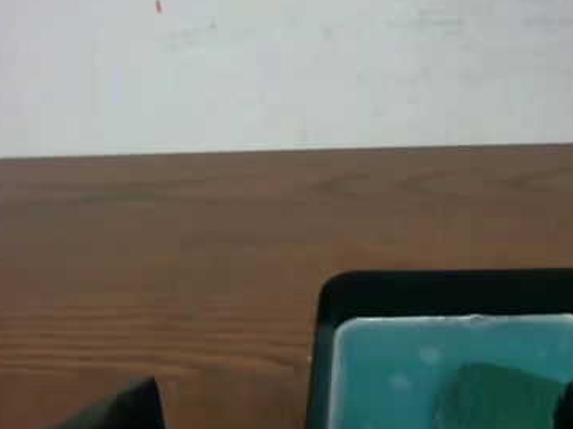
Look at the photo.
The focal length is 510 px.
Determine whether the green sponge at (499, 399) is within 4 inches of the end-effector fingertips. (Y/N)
N

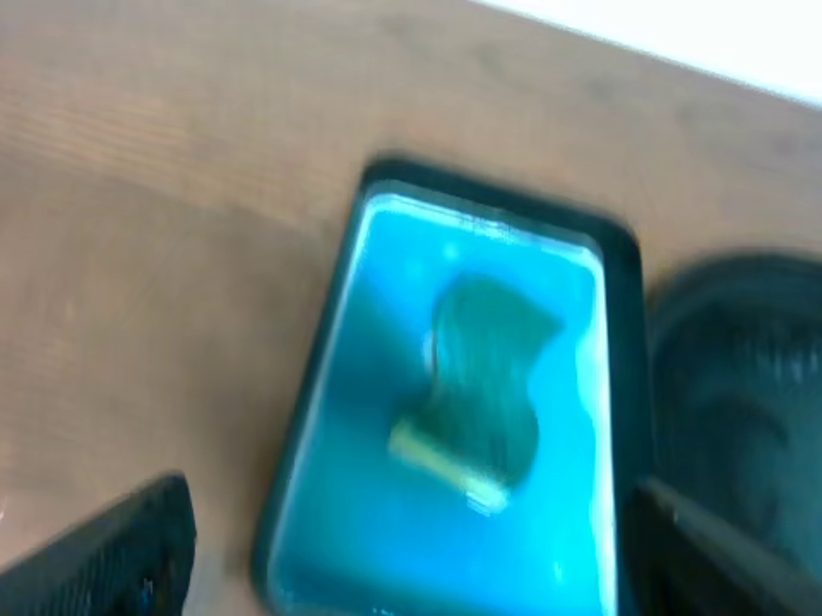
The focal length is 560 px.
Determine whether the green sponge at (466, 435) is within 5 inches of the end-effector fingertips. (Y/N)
N

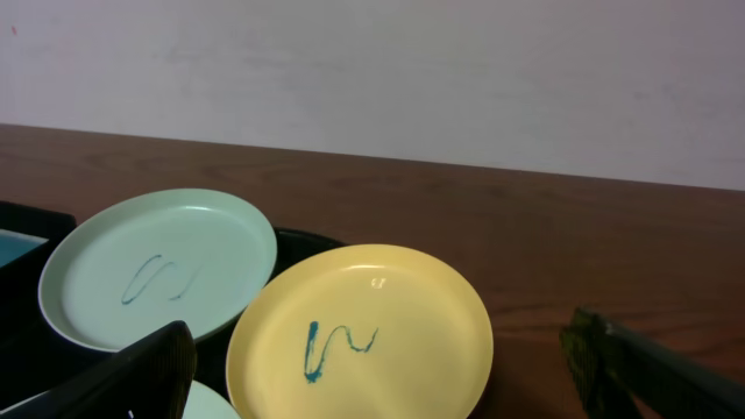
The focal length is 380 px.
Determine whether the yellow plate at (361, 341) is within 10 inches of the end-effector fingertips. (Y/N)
Y

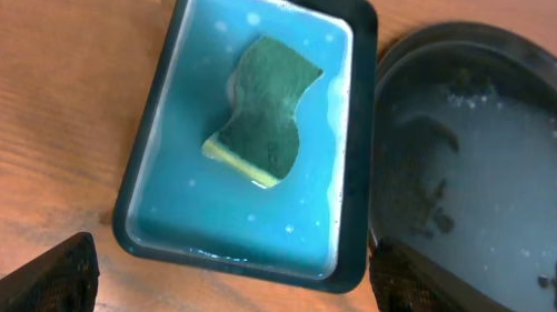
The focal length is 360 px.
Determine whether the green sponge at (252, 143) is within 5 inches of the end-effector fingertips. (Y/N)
N

